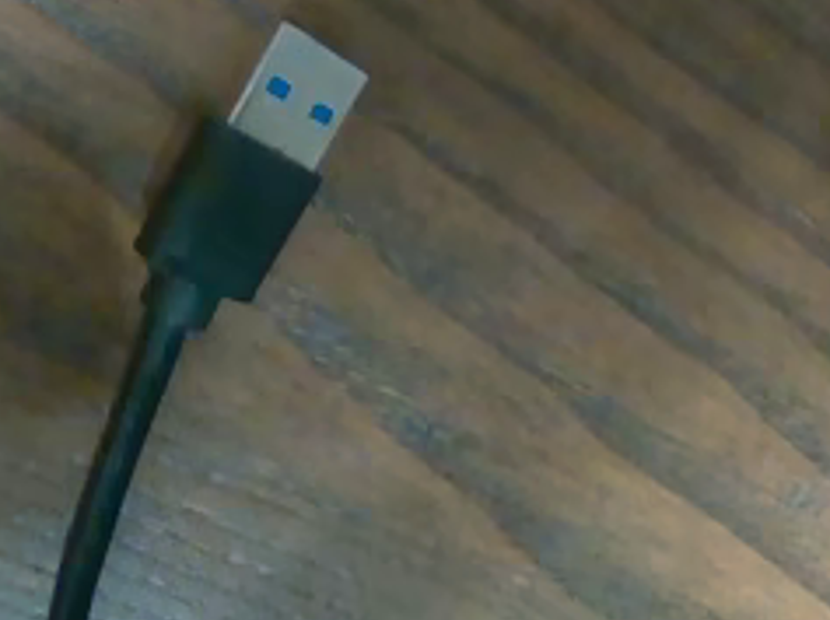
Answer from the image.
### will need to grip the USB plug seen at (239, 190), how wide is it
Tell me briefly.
Maybe 14 mm.

